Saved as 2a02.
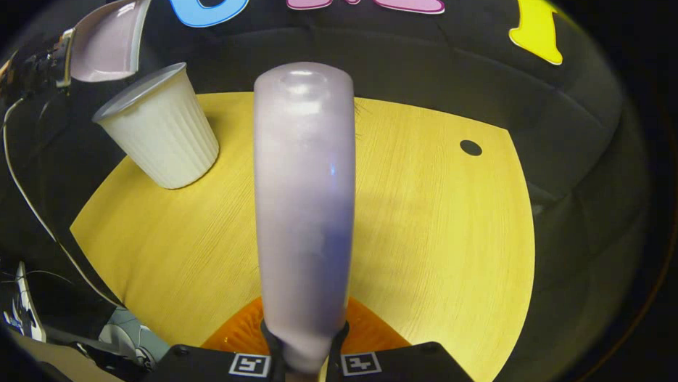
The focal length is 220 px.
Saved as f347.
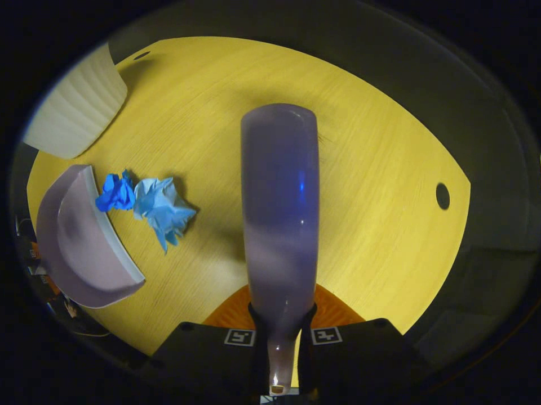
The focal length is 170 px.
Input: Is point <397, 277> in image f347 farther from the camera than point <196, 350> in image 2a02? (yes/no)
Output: Yes
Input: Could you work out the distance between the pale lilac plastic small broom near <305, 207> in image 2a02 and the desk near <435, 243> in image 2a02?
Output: 8.6 inches
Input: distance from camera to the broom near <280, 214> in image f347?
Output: 3.1 inches
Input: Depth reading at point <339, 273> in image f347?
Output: 7.4 inches
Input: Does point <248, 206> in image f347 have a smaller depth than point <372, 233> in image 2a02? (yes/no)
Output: Yes
